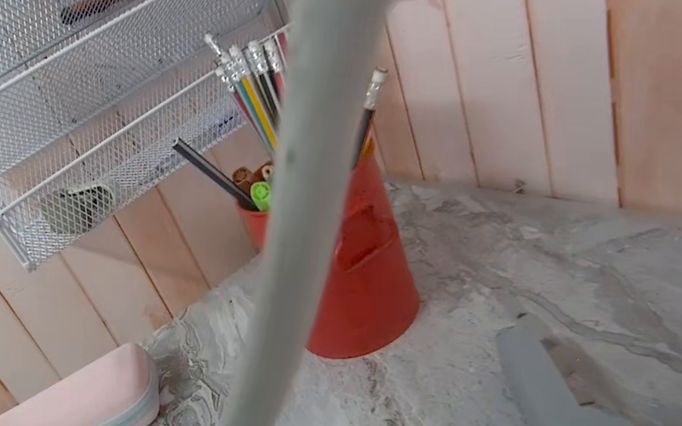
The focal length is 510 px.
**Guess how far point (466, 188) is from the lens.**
Around 49.5 cm

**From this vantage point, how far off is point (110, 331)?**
Around 50.7 cm

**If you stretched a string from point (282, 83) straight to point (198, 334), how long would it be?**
Around 22.4 cm

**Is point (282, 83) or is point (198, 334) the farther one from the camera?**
Point (198, 334)

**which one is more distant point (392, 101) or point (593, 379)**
Point (392, 101)

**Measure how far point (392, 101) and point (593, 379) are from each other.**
Around 33.7 cm

